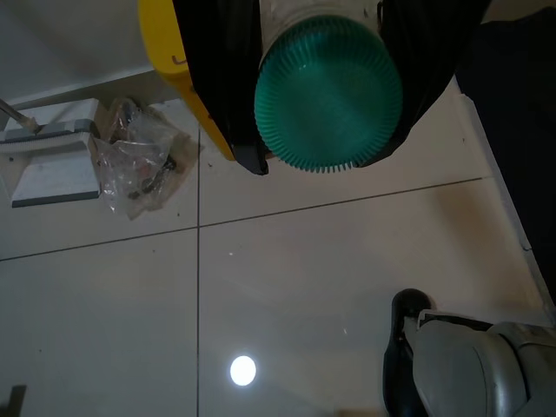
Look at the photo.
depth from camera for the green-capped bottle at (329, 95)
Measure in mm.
About 68 millimeters from the camera.
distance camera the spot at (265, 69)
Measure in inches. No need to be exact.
The camera is 3 inches from the spot at (265, 69).
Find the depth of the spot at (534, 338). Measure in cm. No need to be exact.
Its depth is about 22 centimeters.
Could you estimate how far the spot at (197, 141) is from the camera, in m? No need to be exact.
0.71 meters.
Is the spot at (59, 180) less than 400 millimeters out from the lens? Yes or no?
no
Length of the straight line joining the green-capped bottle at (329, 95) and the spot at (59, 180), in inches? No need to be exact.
Approximately 31 inches.
